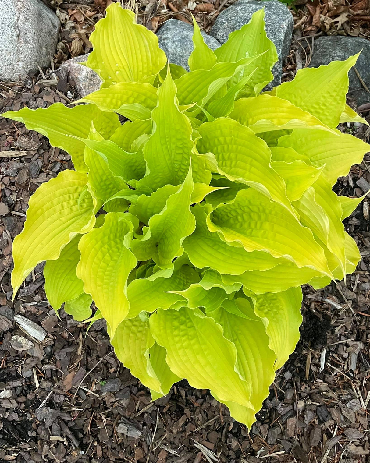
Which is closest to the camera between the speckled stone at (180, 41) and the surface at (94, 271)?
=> the surface at (94, 271)
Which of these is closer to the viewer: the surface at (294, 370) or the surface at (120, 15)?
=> the surface at (120, 15)
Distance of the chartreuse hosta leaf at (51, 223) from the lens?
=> 877 millimeters
